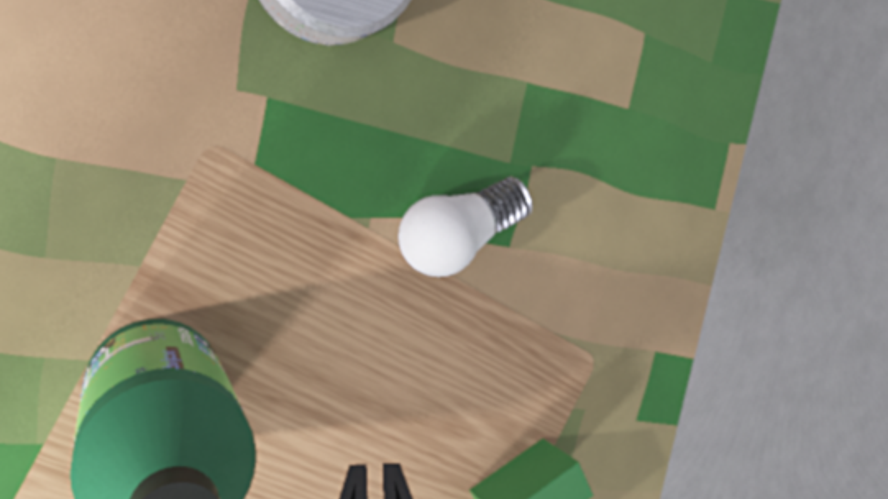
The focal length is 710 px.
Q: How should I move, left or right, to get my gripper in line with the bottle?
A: Left
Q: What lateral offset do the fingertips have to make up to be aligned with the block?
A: Right 9.4 cm
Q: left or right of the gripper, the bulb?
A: Right
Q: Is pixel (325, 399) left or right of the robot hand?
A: Left
